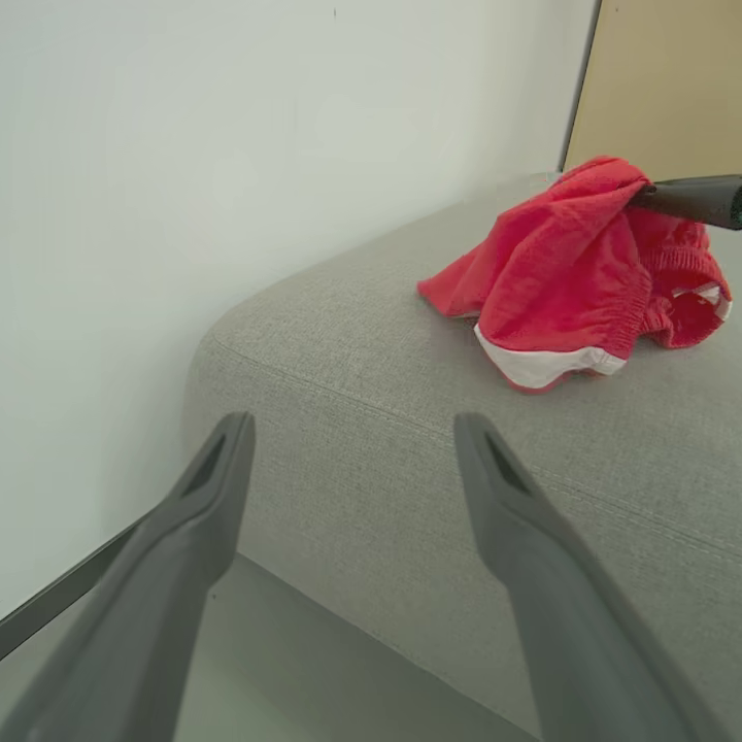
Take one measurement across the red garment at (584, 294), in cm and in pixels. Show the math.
Actual size ~ 12.6 cm
Edges: (526, 202), (625, 360)
Size in the image = sqrt((625 - 526)**2 + (360 - 202)**2) = 186 px
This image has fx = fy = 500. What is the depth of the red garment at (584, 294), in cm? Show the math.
Depth = focal length * actual size / size in the image = 500 * 12.6 / 186 = 33.9 cm
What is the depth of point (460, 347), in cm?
40.0
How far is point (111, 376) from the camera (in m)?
0.535
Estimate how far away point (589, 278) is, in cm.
33.5
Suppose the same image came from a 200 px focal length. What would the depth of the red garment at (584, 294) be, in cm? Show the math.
Depth = focal length * actual size / size in the image = 200 * 12.6 / 186 = 13.5 cm
